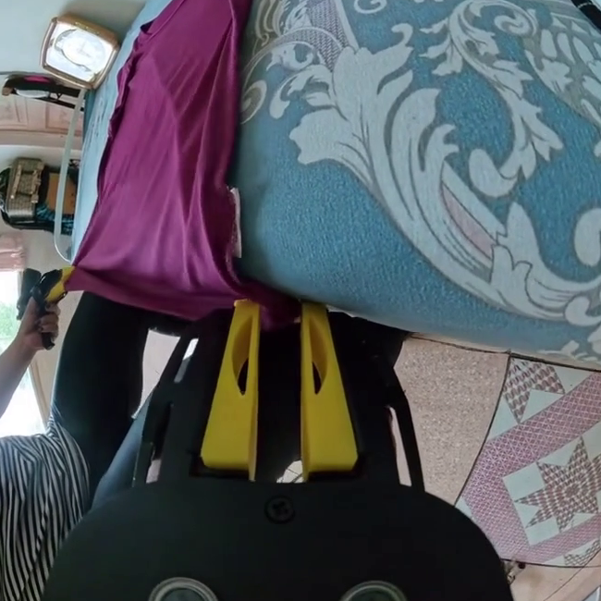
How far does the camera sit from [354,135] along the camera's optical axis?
0.451ft

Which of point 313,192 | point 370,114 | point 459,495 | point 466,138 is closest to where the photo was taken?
point 466,138

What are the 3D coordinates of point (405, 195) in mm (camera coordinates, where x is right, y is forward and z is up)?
(55, 124, 55)

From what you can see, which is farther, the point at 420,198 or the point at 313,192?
the point at 313,192

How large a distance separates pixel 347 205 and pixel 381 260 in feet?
0.12

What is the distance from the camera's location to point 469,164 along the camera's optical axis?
100mm

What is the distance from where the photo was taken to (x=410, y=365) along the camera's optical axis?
924 mm

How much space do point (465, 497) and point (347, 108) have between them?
1.19m

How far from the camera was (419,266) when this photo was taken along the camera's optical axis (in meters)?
0.13

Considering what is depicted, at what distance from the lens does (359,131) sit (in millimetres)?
135

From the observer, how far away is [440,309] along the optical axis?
0.471ft

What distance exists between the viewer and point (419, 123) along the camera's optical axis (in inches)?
4.43

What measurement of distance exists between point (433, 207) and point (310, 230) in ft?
0.26

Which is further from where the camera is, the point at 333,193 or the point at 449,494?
the point at 449,494

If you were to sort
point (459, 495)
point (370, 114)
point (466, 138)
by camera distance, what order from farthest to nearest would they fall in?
point (459, 495)
point (370, 114)
point (466, 138)

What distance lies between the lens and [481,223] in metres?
0.10

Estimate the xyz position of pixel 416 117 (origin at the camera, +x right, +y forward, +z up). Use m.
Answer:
(0.064, 0.113, 0.098)

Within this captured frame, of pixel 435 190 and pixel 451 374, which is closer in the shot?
pixel 435 190

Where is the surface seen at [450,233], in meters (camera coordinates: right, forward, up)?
(0.075, 0.115, 0.034)

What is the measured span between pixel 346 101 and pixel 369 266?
4.31 inches

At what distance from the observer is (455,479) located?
74.0 cm

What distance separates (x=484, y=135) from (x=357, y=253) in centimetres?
9.7

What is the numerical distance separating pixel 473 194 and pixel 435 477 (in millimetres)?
1124
